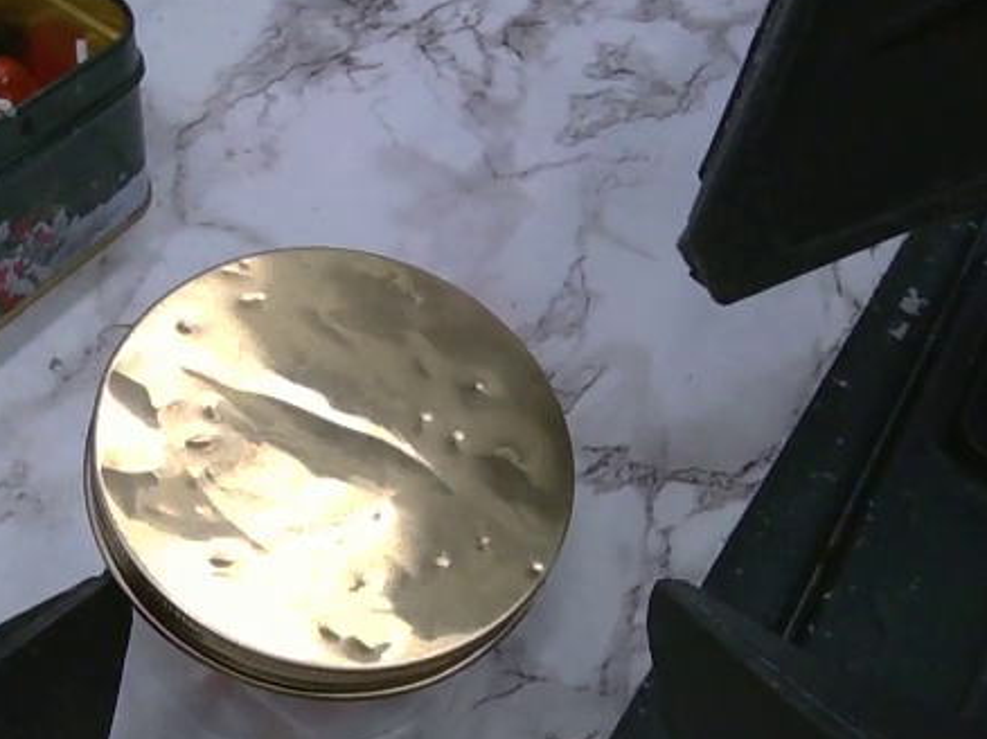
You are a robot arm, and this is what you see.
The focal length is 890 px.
1. Ignore everything else; how wide is the round gold metal lid, in centimeters?
7.8
2. Which is closest to the camera between the marble and the round gold metal lid?
round gold metal lid
3. Quick check: how far is the round gold metal lid at <332, 460> from the marble at <496, 118>, in centimeters?
19.9
